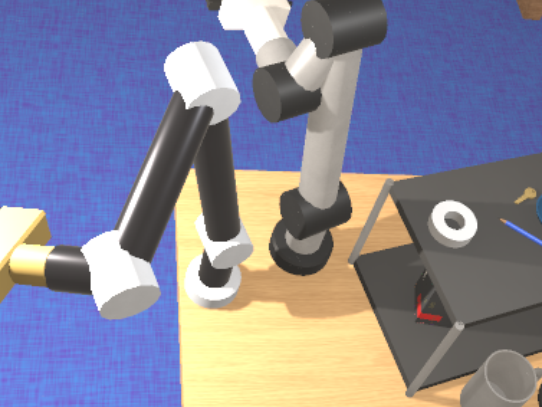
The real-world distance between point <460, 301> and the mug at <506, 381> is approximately 0.8 ft.
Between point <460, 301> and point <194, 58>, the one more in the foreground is point <194, 58>.
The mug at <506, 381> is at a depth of 4.6 ft.
